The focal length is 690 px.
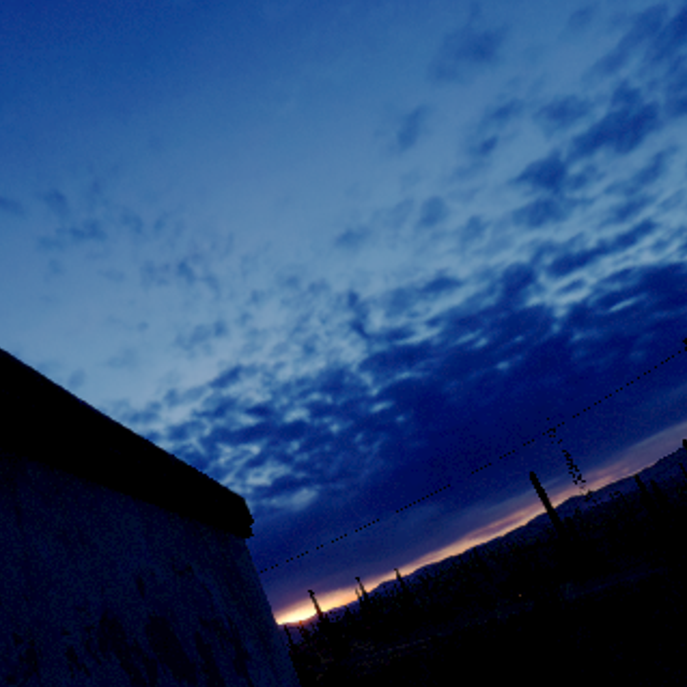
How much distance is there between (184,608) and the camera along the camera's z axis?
2538 mm

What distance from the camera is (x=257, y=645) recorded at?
11.0ft

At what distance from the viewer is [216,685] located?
8.11 feet

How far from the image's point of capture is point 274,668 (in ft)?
11.4

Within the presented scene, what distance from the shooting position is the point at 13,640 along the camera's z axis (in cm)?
136

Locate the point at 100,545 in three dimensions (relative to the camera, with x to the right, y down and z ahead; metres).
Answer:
(-0.79, 0.65, 2.05)

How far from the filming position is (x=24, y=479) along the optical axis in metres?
1.78

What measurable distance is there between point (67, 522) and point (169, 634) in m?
0.65

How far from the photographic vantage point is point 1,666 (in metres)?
1.27

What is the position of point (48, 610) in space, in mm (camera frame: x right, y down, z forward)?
(-745, 673, 1561)

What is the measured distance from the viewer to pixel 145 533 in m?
2.52

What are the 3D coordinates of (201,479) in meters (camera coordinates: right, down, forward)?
(-0.76, 0.72, 3.48)

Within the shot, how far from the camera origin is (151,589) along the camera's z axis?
7.56 feet
